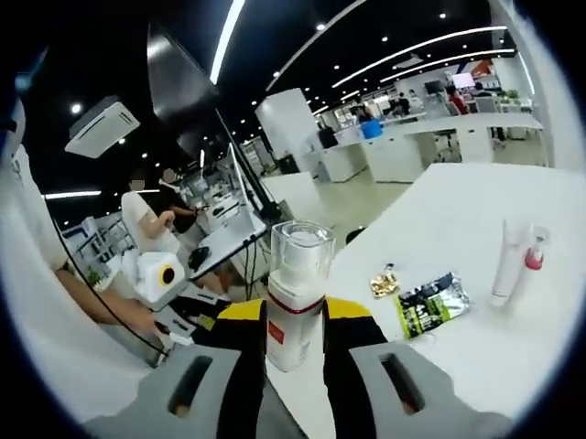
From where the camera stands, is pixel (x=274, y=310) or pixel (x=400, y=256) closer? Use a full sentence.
Between pixel (x=274, y=310) and pixel (x=400, y=256), the one more in the foreground is pixel (x=274, y=310).

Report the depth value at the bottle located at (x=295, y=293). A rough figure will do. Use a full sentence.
The bottle located at (x=295, y=293) appears at a camera distance of 0.1 m.

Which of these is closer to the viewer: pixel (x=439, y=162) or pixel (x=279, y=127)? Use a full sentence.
Looking at pixel (x=439, y=162) and pixel (x=279, y=127), the camera sits closer to pixel (x=439, y=162).

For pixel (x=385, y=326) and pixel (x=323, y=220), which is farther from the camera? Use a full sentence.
Comparing pixel (x=323, y=220) and pixel (x=385, y=326), the more distant object is pixel (x=323, y=220).

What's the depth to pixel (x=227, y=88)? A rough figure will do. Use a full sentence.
Pixel (x=227, y=88) lies at roughly 3.2 m from the camera.

